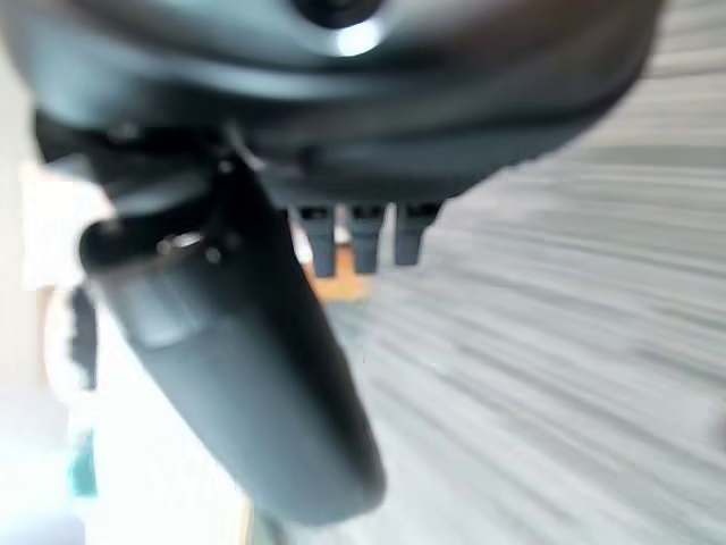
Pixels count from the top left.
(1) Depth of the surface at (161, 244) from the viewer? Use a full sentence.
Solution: The surface at (161, 244) has a depth from the camera of 6 cm.
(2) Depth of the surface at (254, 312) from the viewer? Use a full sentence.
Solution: The surface at (254, 312) has a depth from the camera of 6 cm.
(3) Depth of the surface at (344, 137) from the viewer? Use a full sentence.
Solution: The surface at (344, 137) has a depth from the camera of 5 cm.
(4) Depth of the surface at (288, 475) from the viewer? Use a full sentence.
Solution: The surface at (288, 475) has a depth from the camera of 8 cm.
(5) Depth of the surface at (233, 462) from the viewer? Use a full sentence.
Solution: The surface at (233, 462) has a depth from the camera of 7 cm.
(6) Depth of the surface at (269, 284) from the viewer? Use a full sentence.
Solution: The surface at (269, 284) has a depth from the camera of 6 cm.
